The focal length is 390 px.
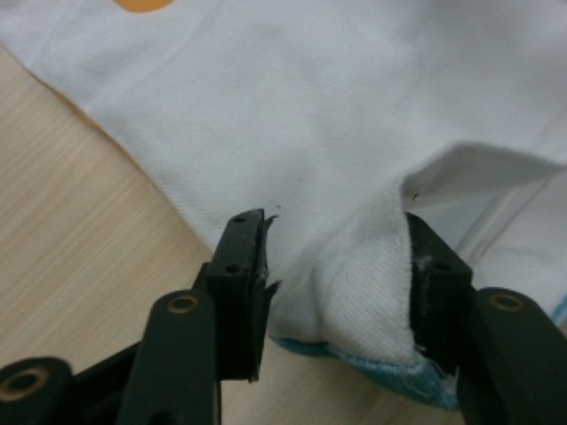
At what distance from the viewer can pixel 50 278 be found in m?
0.17

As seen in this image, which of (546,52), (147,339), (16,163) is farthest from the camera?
(16,163)

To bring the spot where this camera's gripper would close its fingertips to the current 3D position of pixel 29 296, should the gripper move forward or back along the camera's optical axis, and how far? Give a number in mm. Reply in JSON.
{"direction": "forward", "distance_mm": 59}

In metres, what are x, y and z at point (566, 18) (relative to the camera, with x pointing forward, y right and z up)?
(0.157, 0.118, 0.081)

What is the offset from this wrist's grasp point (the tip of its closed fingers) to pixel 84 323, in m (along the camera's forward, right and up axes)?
(0.046, -0.094, -0.038)

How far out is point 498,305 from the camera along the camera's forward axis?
0.220ft

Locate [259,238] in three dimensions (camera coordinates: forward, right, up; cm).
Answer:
(9.5, -0.6, -0.6)

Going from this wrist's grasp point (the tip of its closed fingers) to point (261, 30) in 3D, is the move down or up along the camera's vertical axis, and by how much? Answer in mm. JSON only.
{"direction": "up", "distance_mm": 102}

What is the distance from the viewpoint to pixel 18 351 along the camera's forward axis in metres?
0.16

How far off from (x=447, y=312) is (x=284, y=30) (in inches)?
6.62

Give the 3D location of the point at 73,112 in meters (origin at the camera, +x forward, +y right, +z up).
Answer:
(0.225, -0.122, 0.058)

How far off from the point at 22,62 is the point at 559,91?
0.30 meters

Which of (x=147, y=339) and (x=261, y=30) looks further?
(x=261, y=30)

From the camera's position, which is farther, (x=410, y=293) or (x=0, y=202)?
(x=0, y=202)

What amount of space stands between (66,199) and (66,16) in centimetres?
14.2

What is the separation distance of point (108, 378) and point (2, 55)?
289 mm

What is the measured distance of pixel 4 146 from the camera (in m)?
0.22

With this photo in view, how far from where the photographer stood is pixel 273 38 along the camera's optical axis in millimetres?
196

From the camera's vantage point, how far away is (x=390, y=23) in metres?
0.18

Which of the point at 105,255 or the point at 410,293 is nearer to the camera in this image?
the point at 410,293

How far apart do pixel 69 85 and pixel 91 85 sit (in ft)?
0.05

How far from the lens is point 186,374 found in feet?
0.18

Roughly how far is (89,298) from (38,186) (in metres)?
0.08

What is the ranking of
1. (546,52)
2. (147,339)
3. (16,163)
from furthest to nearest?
1. (16,163)
2. (546,52)
3. (147,339)

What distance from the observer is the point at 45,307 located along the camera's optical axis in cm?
16.7

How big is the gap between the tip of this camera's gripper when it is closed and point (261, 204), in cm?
5.3

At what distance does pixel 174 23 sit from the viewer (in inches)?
8.80
